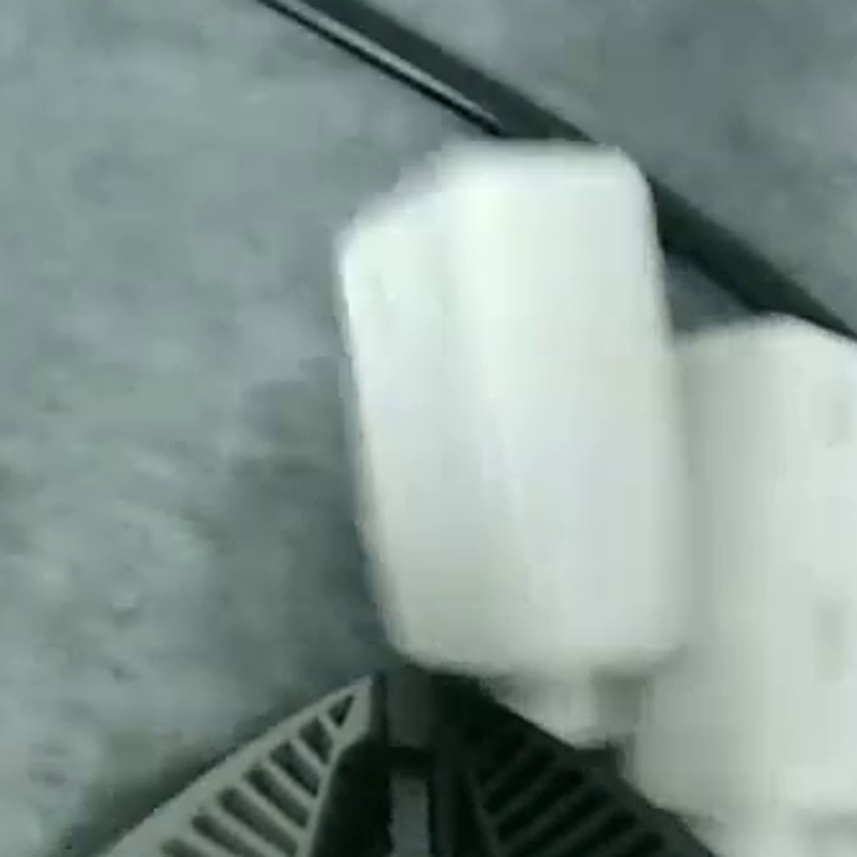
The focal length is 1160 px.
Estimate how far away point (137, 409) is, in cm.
12.7
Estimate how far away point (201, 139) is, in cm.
12.9
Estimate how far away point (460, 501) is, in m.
0.113
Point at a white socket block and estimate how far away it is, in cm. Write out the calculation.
Position in the image: (794, 701)
Endpoints: (771, 811), (830, 337)
Size in the image = sqrt((830 - 771)^2 + (811 - 337)^2) = 478 px
Physical size ≈ 4.9 cm
Depth = focal length * physical size / size in the image = 1160 * 4.9 / 478 = 11.9 cm
